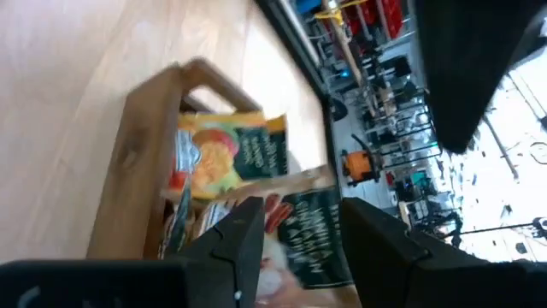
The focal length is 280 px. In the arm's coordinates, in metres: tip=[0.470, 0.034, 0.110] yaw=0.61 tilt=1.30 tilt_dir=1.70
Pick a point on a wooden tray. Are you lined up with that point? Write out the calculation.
Wooden tray: pixel (128, 229)
Going straight down, the gripper lands at: (188, 233)
Error right in the image ≈ -0.019 m
Error up in the image ≈ -0.001 m
Image right, in the arm's axes = (cos(yaw), sin(yaw)) = (cos(0.61), sin(0.61)) = (0.820, 0.573)
Image up, in the arm's axes = (-sin(yaw), cos(yaw)) = (-0.573, 0.820)
Move = error right · image right + error up · image up = -0.019 · (0.820, 0.573) + (-0.001) · (-0.573, 0.820) = (-0.015, -0.012) m
Target = tip + move = (0.470, 0.034) + (-0.015, -0.012) = (0.455, 0.022) m
Distance to move = √((-0.015)² + (-0.012)²) = 0.019 m
Lined up (within 0.02 m)? 0.019 < 0.02, so yes
